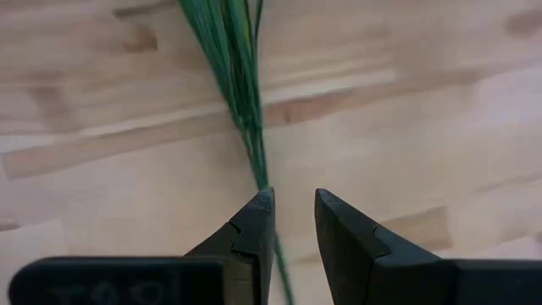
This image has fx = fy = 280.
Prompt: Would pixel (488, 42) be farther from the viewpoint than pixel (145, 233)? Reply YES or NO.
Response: YES

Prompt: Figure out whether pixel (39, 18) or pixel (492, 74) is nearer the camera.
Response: Pixel (39, 18)

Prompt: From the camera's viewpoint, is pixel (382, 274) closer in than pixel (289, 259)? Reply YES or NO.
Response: YES

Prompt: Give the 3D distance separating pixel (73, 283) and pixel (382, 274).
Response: Around 5.2 cm

